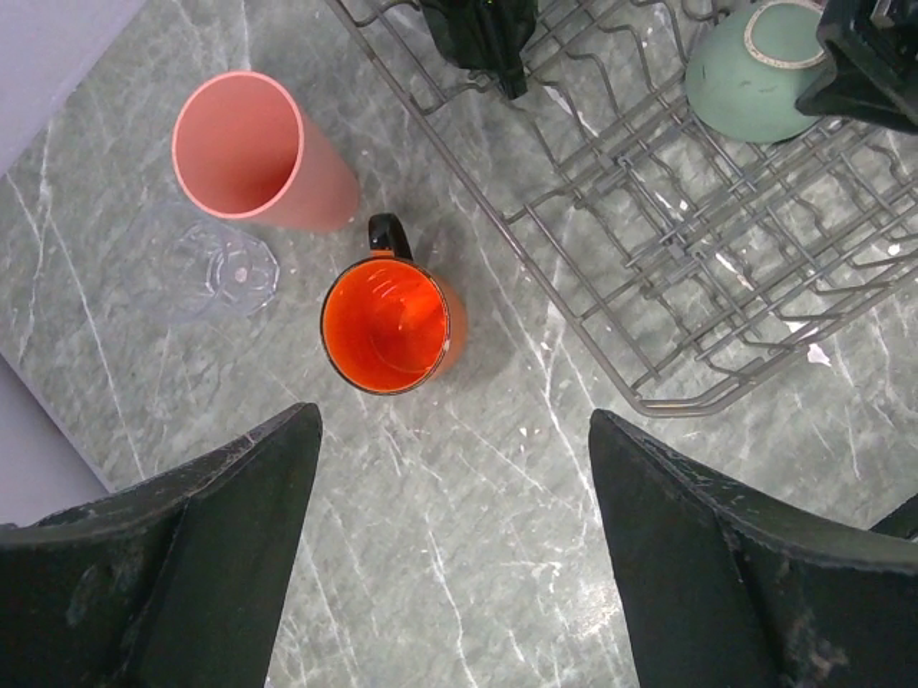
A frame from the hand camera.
Question: Tell me how wide the pink tumbler seen at <253, 161> is. Reply in plain English.
Answer: 11.1 cm, roughly.

Question: Ranking the mint-green cup seen at <748, 75> and the pink tumbler seen at <253, 161> by distance from the camera, which comes out farther? Reply in plain English.
Answer: The pink tumbler is further.

Question: Camera distance of the orange mug seen at <393, 321>? Reply in plain English.
Answer: Close to 44.3 cm.

Question: Measure how far the mint-green cup seen at <748, 75> and the pink tumbler seen at <253, 161> are from each other. Reply in plain English.
Answer: Roughly 33.3 cm.

